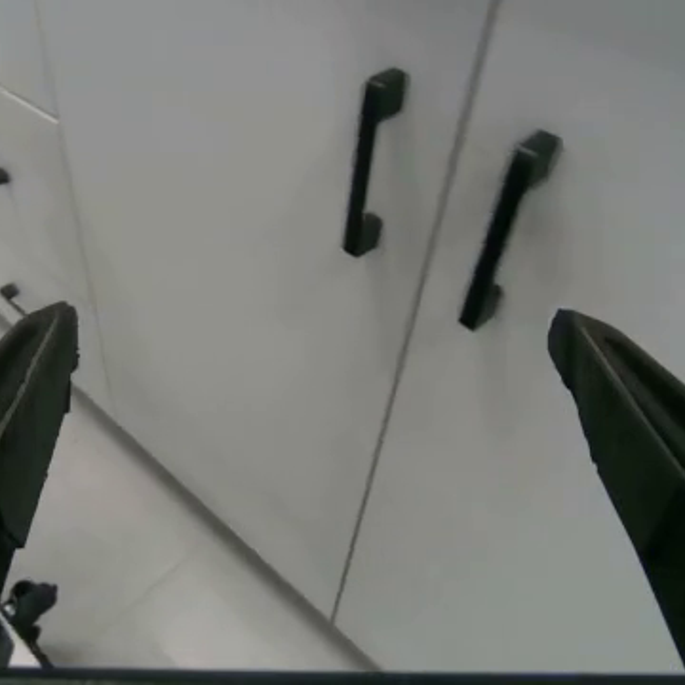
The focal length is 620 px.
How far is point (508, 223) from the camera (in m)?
0.286
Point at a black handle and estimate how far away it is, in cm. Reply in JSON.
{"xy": [537, 151], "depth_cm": 27.0}
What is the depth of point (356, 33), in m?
0.310
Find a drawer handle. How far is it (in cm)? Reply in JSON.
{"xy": [10, 292], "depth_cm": 88.3}
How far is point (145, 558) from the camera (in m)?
0.831
